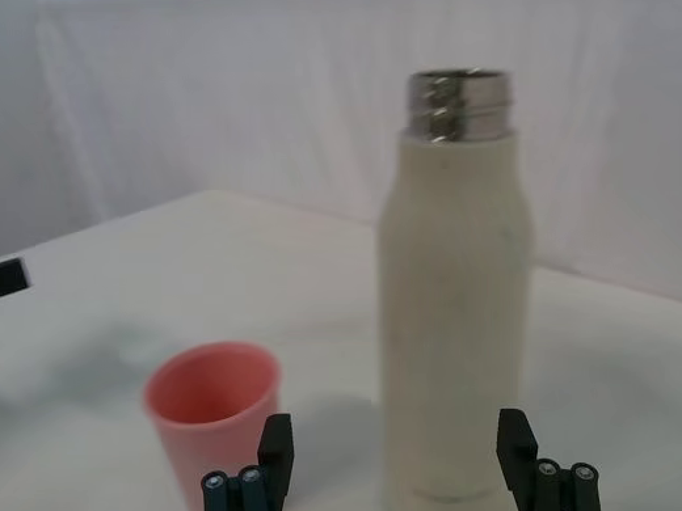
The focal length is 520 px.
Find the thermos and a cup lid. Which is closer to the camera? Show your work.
Thermos: pixel (454, 320), depth ≈ 21.1 cm
Cup lid: pixel (461, 108), depth ≈ 18.4 cm
Depths: 18.4 < 21.1
Answer: cup lid
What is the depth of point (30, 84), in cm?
95.3
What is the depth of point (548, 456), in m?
0.309
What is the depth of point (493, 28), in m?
0.464
